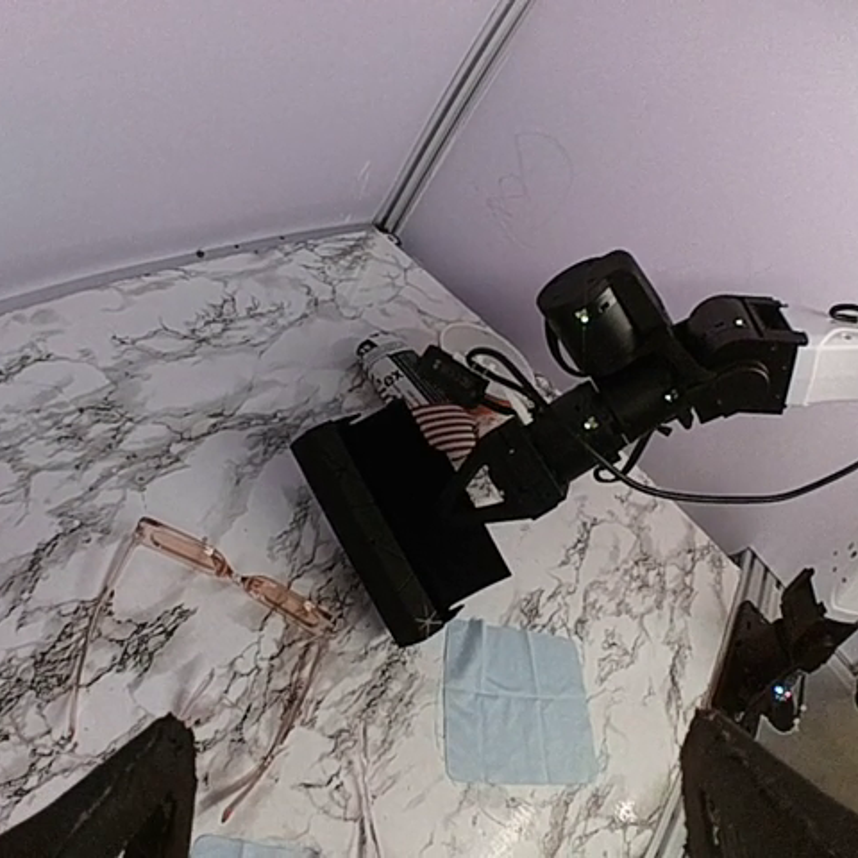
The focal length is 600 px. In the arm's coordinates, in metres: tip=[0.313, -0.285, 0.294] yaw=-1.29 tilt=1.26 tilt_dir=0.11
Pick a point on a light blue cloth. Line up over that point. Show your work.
Light blue cloth: pixel (517, 719)
Going straight down, the gripper lands at: (202, 854)
Gap right in the image ≈ 0.221 m
Gap up in the image ≈ 0.126 m
Image right, in the arm's axes = (cos(yaw), sin(yaw)) = (cos(-1.29), sin(-1.29)) = (0.277, -0.961)
Image up, in the arm's axes = (-sin(yaw), cos(yaw)) = (0.961, 0.277)
Move = gap right × image right + gap up × image up = 0.221 × (0.277, -0.961) + 0.126 × (0.961, 0.277) = (0.182, -0.177) m
New position = tip + move = (0.313, -0.285) + (0.182, -0.177) = (0.495, -0.462) m
Distance to move = √(0.182² + (-0.177)²) = 0.254 m
Lined up to begin with (within 0.02 m)? 0.254 ≥ 0.02, so no
